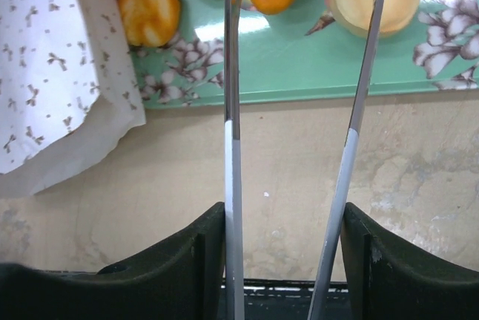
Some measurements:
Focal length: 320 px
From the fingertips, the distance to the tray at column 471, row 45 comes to 25.8 cm.
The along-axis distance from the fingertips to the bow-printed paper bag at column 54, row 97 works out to 13.5 cm.
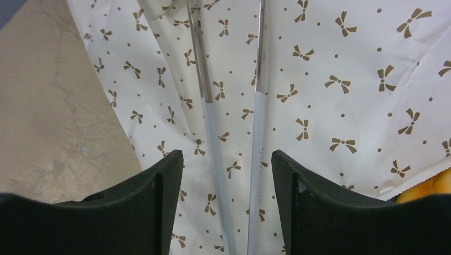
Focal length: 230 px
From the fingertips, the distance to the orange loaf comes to 15.4 cm.
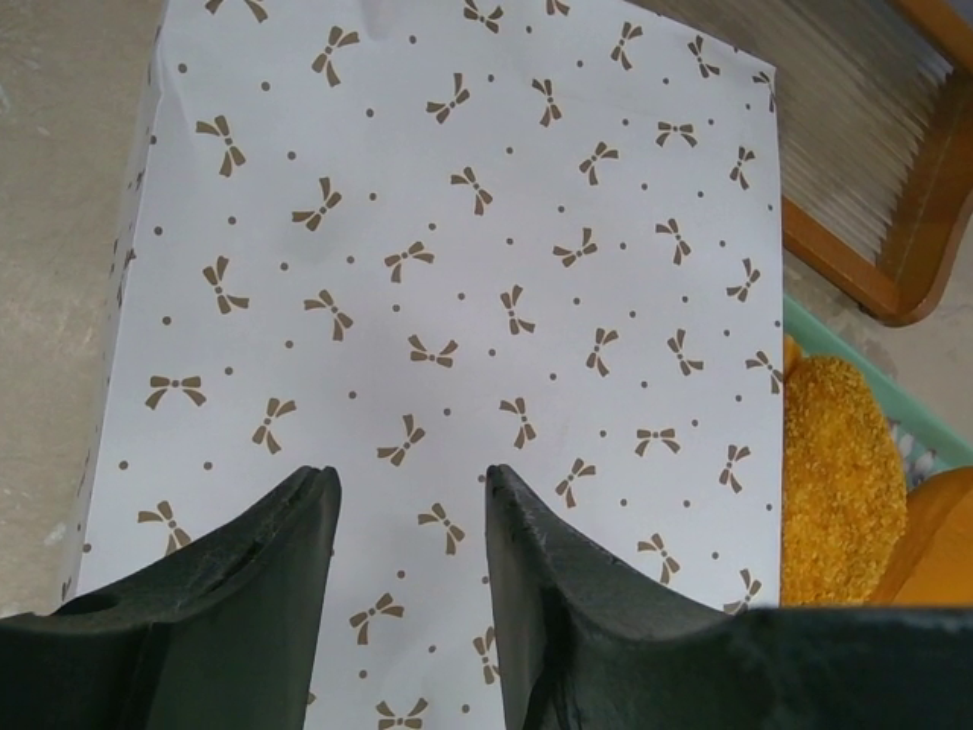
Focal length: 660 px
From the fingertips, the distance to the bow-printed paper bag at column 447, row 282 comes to 10.0 cm.
